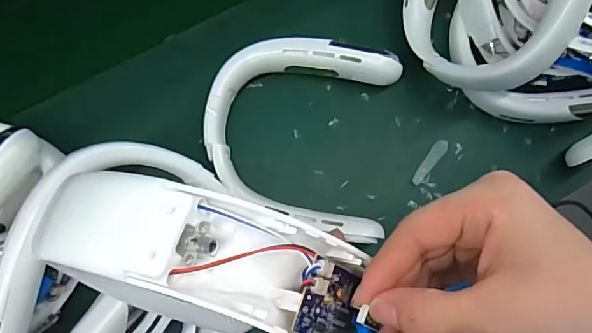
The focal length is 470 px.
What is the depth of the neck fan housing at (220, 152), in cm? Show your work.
Endpoints: (322, 38), (322, 230)
Physical size ≈ 20.8 cm
Size in the image = 230 − 38 = 192 px
Depth = focal length × physical size ÷ size in the image = 470 × 20.8 ÷ 192 = 50.9 cm
